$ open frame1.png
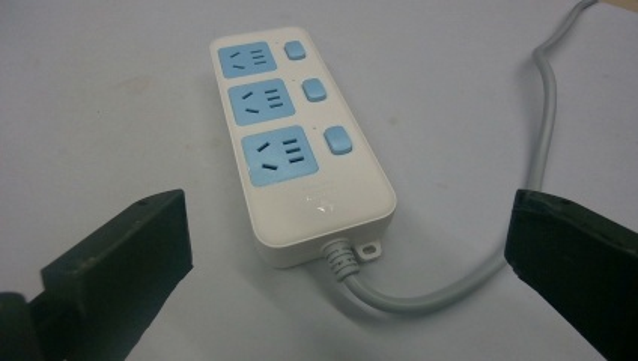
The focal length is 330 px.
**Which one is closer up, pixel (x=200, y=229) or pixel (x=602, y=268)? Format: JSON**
{"estimate": "pixel (x=602, y=268)"}

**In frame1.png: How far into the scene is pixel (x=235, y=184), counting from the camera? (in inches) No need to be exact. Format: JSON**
{"estimate_in": 8}

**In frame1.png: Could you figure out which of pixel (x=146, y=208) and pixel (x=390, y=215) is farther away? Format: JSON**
{"estimate": "pixel (x=390, y=215)"}

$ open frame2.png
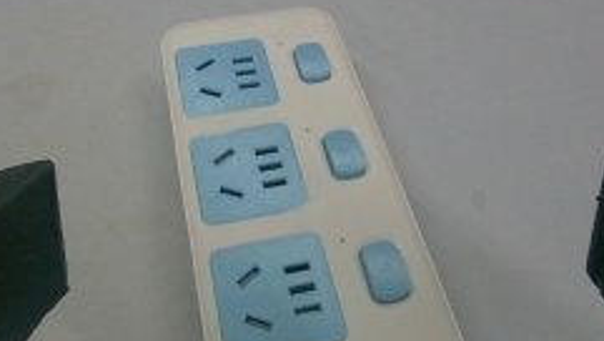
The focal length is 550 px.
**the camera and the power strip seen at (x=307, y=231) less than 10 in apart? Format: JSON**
{"estimate": true}

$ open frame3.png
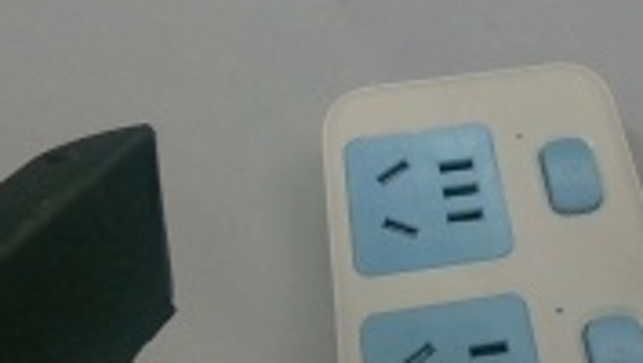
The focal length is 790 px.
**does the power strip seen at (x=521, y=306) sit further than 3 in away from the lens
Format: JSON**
{"estimate": true}

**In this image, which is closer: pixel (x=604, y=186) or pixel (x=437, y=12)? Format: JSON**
{"estimate": "pixel (x=604, y=186)"}

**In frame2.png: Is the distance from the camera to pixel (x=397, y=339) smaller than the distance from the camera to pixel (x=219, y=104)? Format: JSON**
{"estimate": true}

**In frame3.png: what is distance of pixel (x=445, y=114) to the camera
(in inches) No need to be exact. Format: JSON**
{"estimate_in": 7}

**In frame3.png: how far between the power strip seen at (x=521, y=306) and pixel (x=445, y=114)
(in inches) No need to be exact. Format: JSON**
{"estimate_in": 2}

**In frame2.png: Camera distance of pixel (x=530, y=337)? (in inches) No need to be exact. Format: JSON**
{"estimate_in": 7}

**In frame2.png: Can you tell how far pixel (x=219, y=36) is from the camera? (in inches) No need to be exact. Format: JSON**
{"estimate_in": 8}

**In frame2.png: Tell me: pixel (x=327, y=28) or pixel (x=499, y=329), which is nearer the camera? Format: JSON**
{"estimate": "pixel (x=499, y=329)"}

